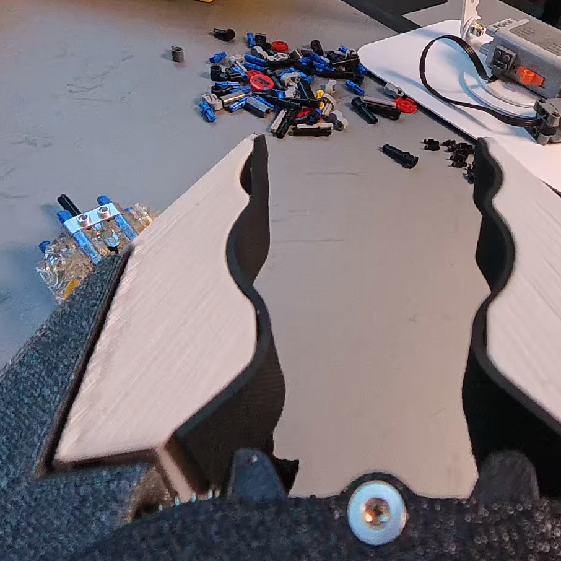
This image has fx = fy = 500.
Give the depth of the spot at x=386, y=375 relative to the camera. Answer in centimetres.
21.1 centimeters
Compute the depth of the spot at x=514, y=211 in camera coordinates. Answer in centimetres.
9.5 centimeters
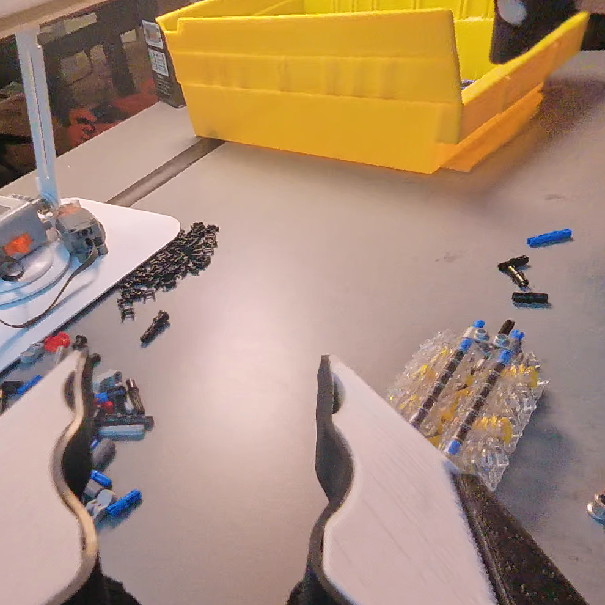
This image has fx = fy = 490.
Give the depth of the spot at x=232, y=247 relative to the camera. Answer in centimetres.
36.3 centimeters
Compute the depth of the spot at x=145, y=144 in camera coordinates. Answer in centimetres.
55.4 centimeters
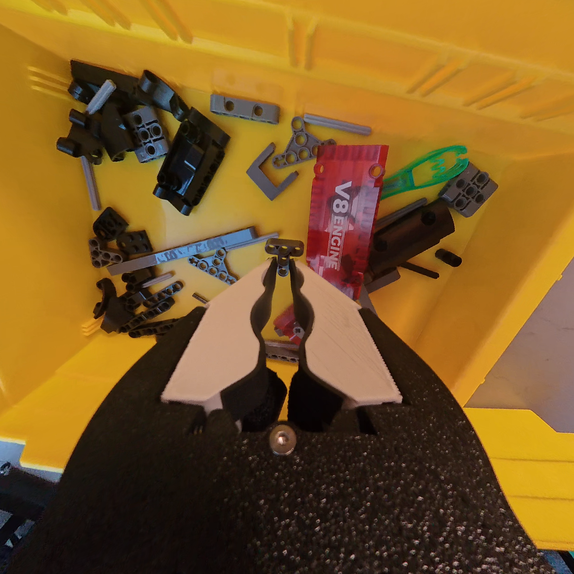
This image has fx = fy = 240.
Give the depth of the spot at x=161, y=76 relative to the camera. Answer in centimetres.
12.7 centimeters
Compute the depth of the spot at x=447, y=140 in camera coordinates. Answer in centimetres.
13.4 centimeters
